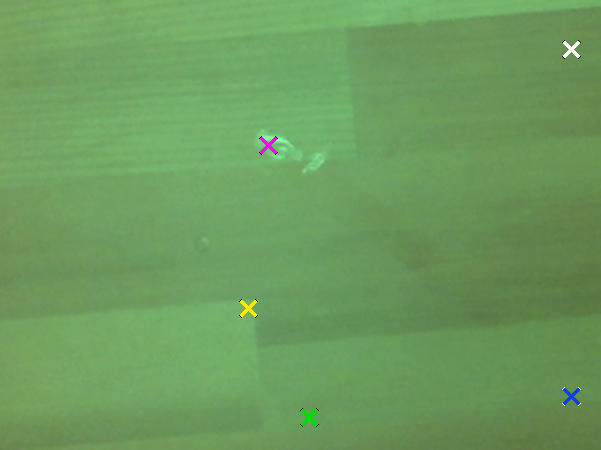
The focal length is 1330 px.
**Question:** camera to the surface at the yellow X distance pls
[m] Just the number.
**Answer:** 0.439

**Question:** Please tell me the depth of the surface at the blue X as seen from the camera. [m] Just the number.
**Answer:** 0.428

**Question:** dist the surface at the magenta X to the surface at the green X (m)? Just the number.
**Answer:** 0.089

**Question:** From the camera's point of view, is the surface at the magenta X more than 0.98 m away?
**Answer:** No

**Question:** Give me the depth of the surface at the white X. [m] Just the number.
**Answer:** 0.423

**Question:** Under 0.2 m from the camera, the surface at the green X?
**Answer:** No

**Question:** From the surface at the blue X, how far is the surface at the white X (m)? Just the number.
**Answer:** 0.112

